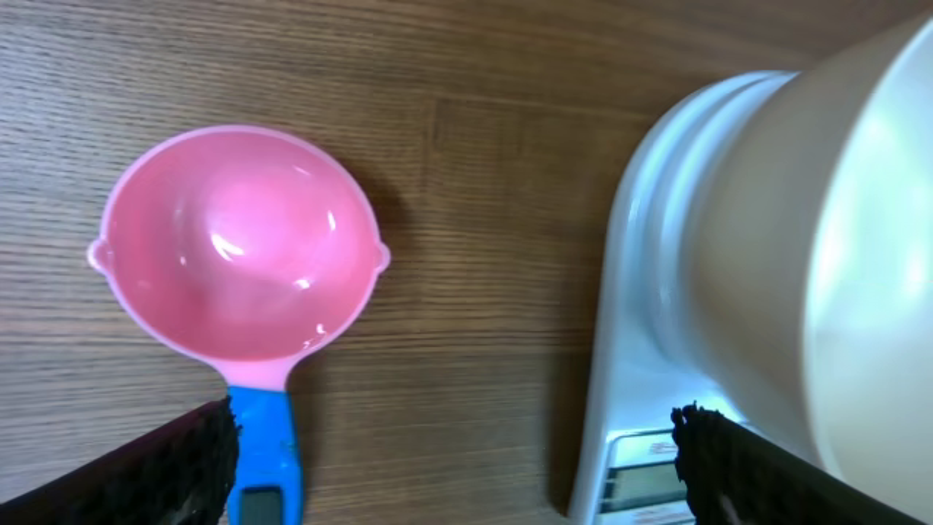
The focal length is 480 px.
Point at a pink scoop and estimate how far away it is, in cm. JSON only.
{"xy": [238, 253], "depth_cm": 16.1}
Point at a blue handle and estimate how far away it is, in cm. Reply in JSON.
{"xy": [270, 464], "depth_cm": 16.1}
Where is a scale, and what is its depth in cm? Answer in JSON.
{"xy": [649, 379], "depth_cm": 20.4}
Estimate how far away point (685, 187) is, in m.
0.174
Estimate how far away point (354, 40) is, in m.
0.171
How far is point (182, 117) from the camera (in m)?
0.158
